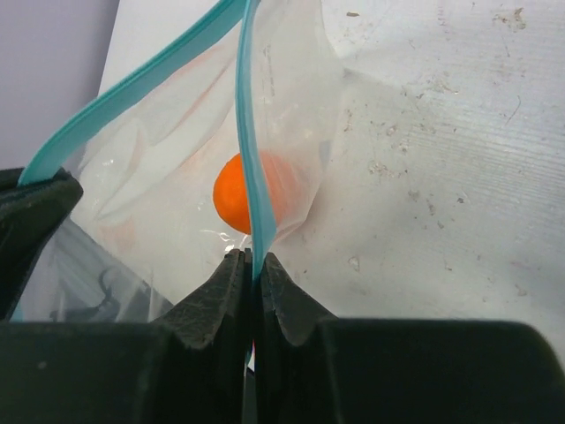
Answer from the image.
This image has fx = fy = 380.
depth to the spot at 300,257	35.7 cm
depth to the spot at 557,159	25.3 cm
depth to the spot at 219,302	9.1 cm
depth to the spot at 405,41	31.1 cm
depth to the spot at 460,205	28.3 cm
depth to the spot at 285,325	7.6 cm
